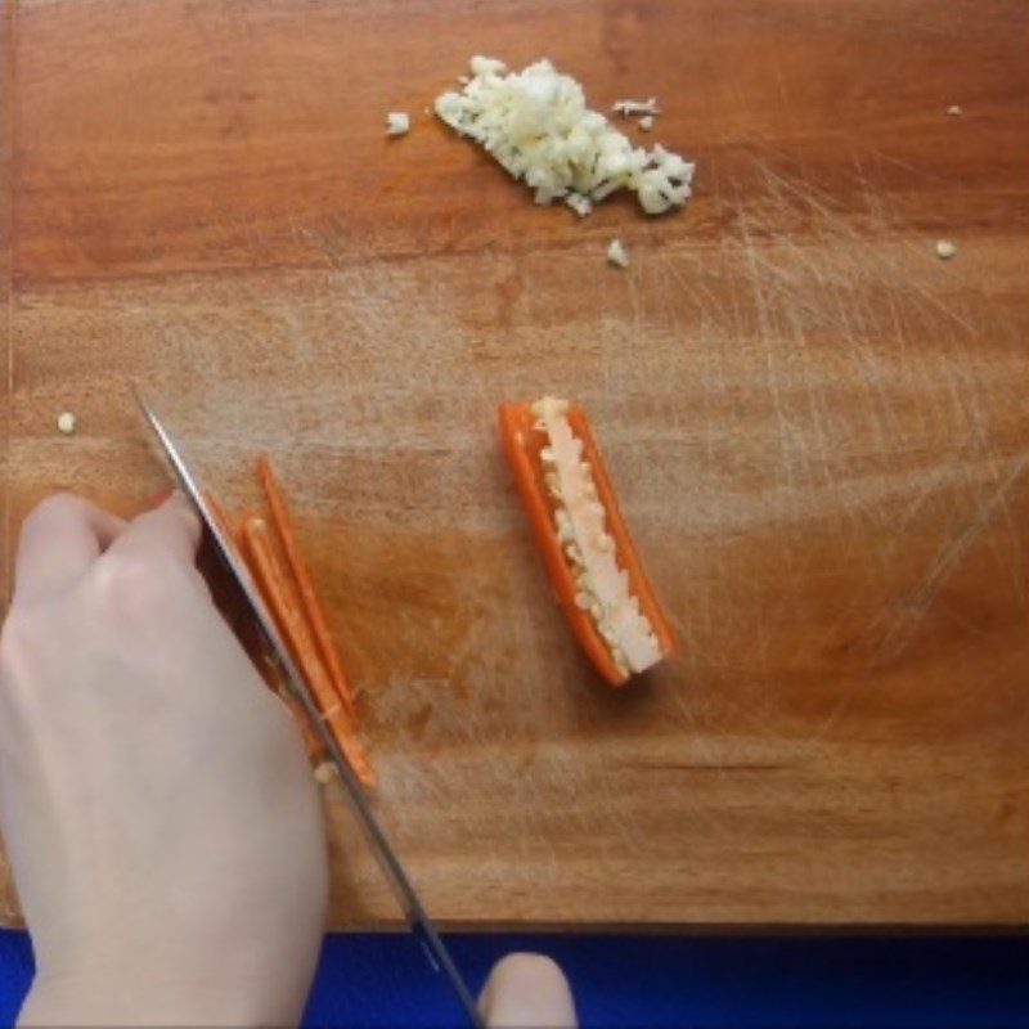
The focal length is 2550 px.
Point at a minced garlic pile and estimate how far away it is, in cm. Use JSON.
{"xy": [560, 139], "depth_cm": 64.1}
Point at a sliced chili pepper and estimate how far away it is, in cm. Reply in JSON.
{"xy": [551, 543], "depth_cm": 62.5}
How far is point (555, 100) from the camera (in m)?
0.641
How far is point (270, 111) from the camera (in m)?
0.652
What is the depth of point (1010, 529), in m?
0.628
